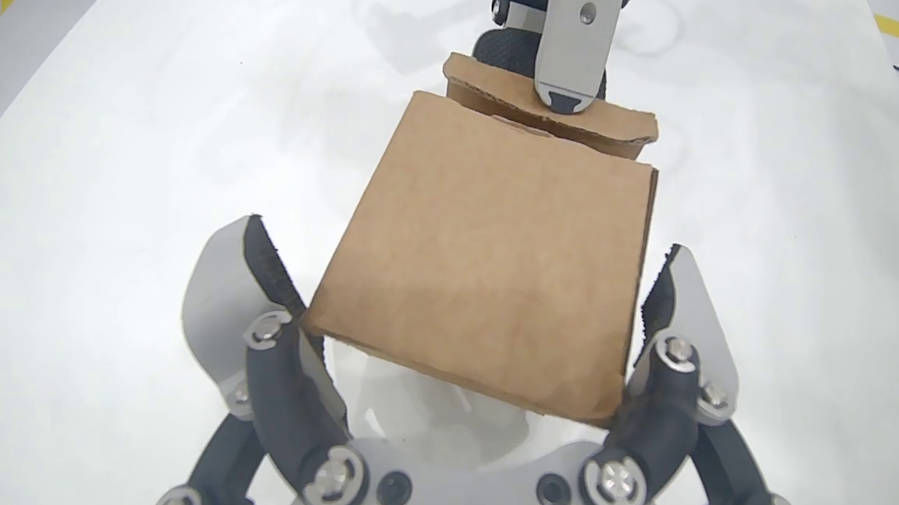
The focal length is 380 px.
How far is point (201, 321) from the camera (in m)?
0.077
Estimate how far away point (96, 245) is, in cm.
17.4
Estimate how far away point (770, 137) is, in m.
0.235
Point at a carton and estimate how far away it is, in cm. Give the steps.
Position in the image: (491, 247)
Opposite edges: (368, 186), (639, 278)
Size in the image = √((639 - 368)² + (278 - 186)²) = 286 px
True size ≈ 8.5 cm
Distance = focal length · true size / size in the image = 380 · 8.5 / 286 = 11.3 cm
